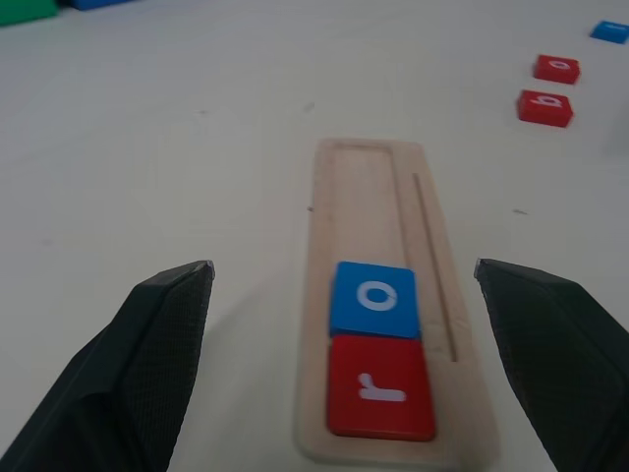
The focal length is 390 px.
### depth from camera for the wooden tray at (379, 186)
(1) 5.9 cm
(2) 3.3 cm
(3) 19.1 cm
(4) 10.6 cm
3

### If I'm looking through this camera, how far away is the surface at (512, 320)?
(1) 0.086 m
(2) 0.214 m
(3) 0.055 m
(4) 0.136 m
1

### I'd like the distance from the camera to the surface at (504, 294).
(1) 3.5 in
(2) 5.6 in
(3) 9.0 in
1

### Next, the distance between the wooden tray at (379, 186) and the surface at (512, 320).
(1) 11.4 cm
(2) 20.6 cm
1

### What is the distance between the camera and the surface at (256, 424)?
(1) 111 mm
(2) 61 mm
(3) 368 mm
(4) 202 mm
1

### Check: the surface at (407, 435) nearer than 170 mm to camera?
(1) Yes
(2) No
1

